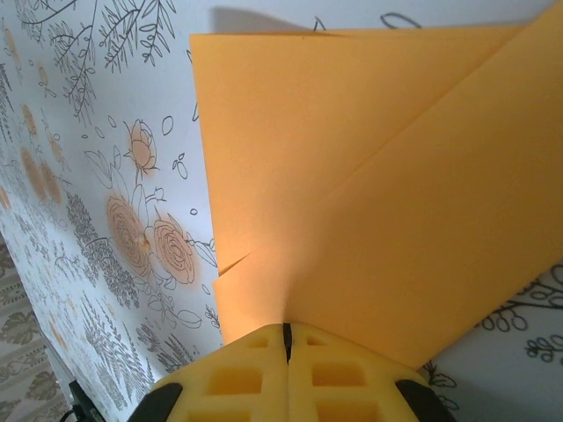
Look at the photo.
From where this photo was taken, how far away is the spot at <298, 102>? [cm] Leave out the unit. 6.7
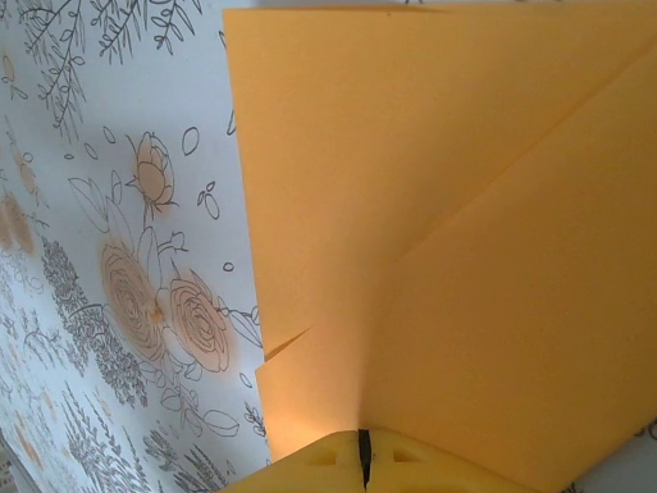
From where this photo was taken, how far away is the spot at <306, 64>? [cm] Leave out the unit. 7.5
